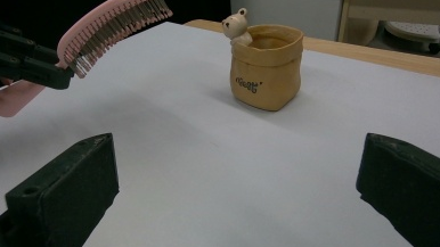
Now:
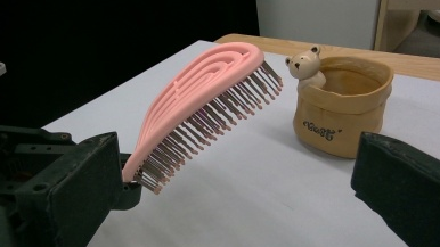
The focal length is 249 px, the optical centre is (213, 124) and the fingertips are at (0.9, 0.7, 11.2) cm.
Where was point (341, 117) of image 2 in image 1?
[261, 70]
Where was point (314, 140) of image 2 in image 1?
[244, 95]
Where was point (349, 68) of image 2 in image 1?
[275, 36]
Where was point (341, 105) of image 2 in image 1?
[260, 58]
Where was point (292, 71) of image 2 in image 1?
[225, 31]
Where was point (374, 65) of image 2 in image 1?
[292, 32]
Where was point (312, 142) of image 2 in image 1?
[243, 97]
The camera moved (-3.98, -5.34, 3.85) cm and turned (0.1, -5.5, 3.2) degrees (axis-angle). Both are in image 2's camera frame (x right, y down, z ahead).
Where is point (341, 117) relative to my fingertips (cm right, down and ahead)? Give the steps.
Match in image 1: (261, 70)
Lens distortion: small
With the camera's turn undone = (261, 70) rotated by (-0.1, 5.5, -3.2) degrees = (283, 66)
Shift in x = 283 - 341 = -58 px
Pixels from centre = 283 - 213 = 70 px
Depth = (focal length * move right - pixels from centre * move ahead) / shift = (249 * (-3.98) - 70 * 3.85) / (-58) = (-991.02 - 269.5) / (-58) = -1260.52 / (-58) = 21.7 cm
Right of the camera = (x - centre x) * depth / focal length = (341 - 213) * 21.7 / 249 = 11.2 cm
Down from the camera = (y - centre y) * depth / focal length = (117 - 124) * 21.7 / 249 = -0.6 cm
From the fingertips = (right, down, depth) - fingertips = (11.2, -0.6, 21.7) - (0.9, 0.7, 11.2) = (10.3, -1.3, 10.5) cm
Would closing now pinch that exact spot? no
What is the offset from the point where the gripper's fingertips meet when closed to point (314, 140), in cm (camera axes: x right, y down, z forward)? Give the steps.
Match in image 1: (244, 95)
Lens distortion: small
With the camera's turn undone = (244, 95) rotated by (-0.1, 5.5, -3.2) degrees = (267, 93)
Shift in x = 267 - 314 = -47 px
Pixels from centre = 267 - 213 = 54 px
Depth = (focal length * move right - pixels from centre * move ahead) / shift = (249 * (-3.98) - 54 * 3.85) / (-47) = (-991.02 - 207.9) / (-47) = -1198.92 / (-47) = 25.5 cm
Right of the camera = (x - centre x) * depth / focal length = (314 - 213) * 25.5 / 249 = 10.3 cm
Down from the camera = (y - centre y) * depth / focal length = (140 - 124) * 25.5 / 249 = 1.6 cm
From the fingertips = (right, down, depth) - fingertips = (10.3, 1.6, 25.5) - (0.9, 0.7, 11.2) = (9.4, 0.9, 14.3) cm
Would closing now pinch that exact spot? no
